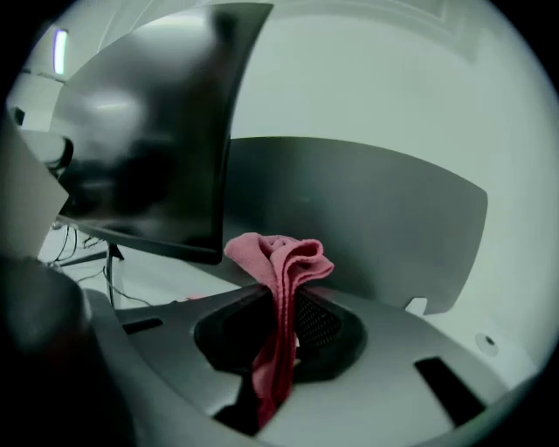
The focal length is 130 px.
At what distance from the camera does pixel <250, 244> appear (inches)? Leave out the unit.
4.2
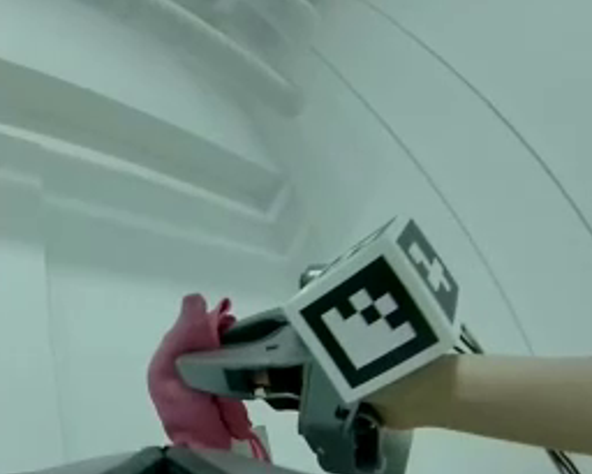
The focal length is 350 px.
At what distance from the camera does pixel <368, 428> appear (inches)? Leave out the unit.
8.5
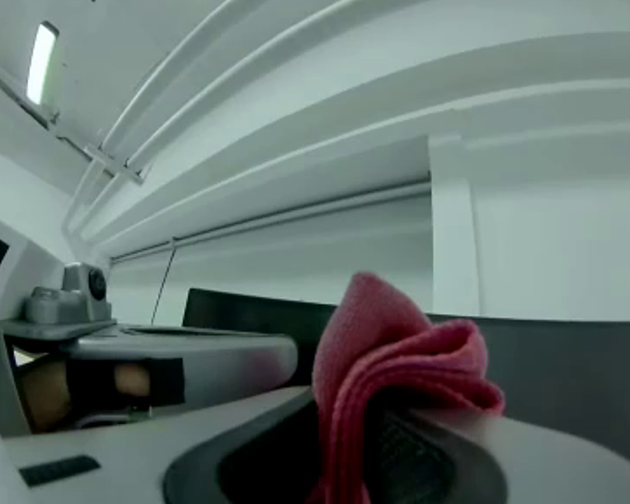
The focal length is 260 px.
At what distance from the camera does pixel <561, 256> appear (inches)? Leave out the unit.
15.8
